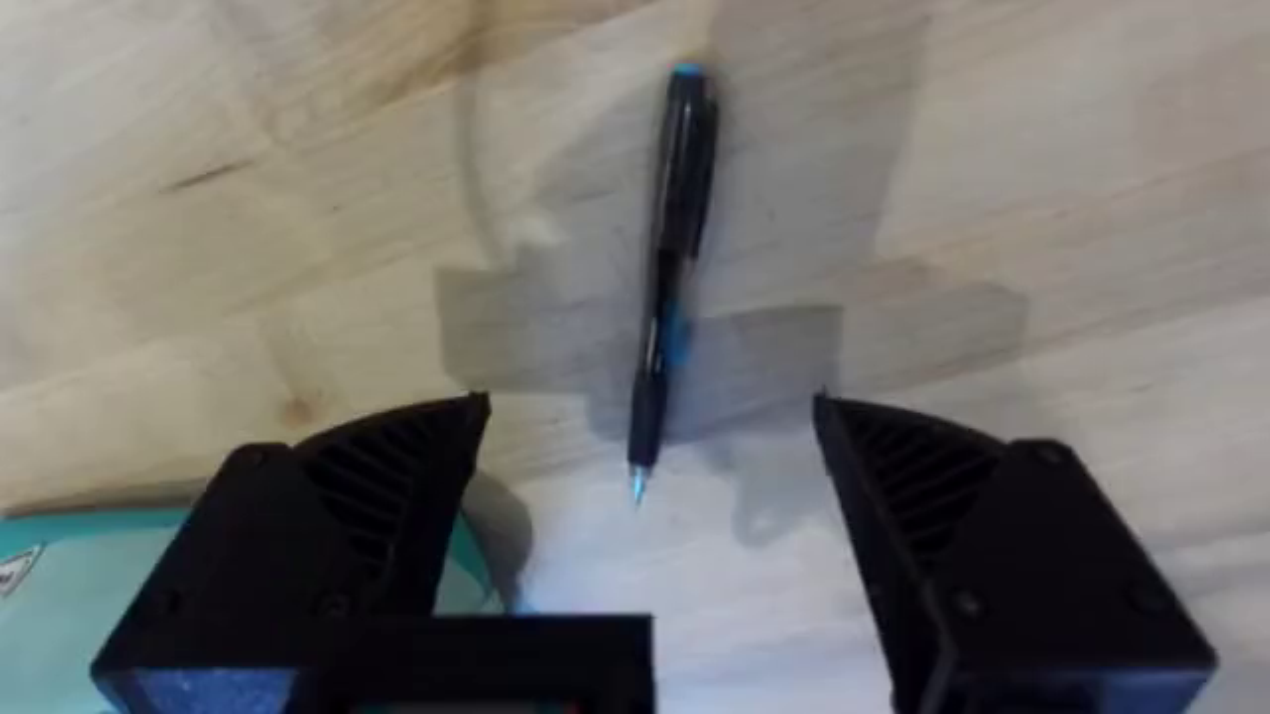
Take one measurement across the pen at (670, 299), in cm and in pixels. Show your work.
Real size ≈ 13.3 cm
Opposite edges: (652, 472), (696, 64)
Apparent size = √((696 − 652)² + (472 − 64)²) = 410 px
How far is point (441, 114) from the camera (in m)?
0.221
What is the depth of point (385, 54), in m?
0.216
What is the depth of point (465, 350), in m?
0.250
